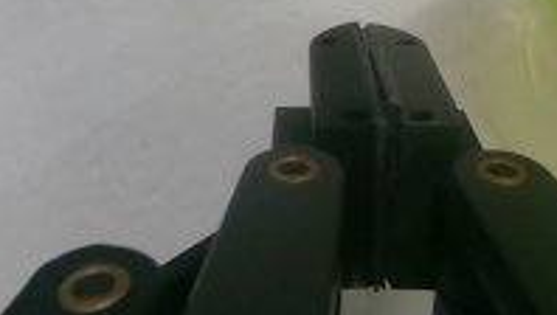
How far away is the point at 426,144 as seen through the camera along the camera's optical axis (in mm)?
83

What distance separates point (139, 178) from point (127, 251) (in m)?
0.058

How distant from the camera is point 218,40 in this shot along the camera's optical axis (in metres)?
0.133

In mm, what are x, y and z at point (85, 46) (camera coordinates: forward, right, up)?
(131, -41, 24)

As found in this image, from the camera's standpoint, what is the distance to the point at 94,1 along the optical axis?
13.4 cm

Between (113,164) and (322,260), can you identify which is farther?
(113,164)

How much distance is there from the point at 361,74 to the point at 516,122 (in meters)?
0.052

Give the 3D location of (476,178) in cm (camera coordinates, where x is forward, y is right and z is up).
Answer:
(7.5, 2.5, -0.3)

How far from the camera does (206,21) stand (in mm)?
134

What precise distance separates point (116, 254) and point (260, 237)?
0.050 feet

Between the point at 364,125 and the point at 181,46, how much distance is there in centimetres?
6.1

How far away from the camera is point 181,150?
4.96 inches

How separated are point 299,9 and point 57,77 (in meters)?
0.054

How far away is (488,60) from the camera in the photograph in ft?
0.440

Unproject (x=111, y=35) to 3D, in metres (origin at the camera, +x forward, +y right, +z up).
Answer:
(0.132, -0.036, 0.027)

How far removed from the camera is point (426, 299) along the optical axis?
11.7cm

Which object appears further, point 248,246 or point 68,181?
point 68,181

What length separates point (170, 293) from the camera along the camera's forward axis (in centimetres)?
6.7

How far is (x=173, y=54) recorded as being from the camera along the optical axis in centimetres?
13.1

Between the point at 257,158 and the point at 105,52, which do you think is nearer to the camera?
the point at 257,158

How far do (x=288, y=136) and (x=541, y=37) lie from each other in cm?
7.6
